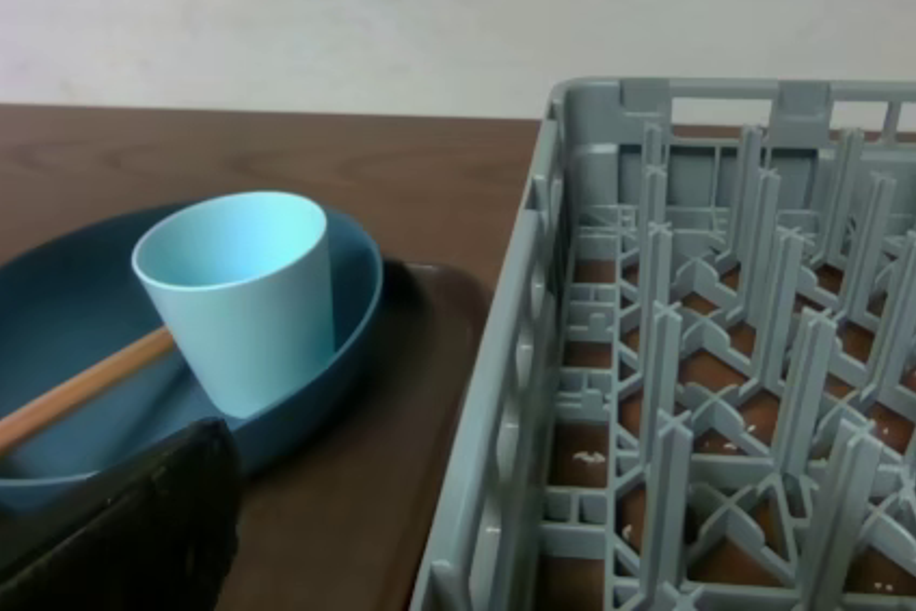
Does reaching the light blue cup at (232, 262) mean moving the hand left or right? left
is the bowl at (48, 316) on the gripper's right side nope
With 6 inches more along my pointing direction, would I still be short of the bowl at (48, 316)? yep
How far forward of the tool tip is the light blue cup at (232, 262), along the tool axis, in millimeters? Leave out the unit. 202
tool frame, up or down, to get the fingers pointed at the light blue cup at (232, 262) down
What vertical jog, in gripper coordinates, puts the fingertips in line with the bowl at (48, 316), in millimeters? down 113
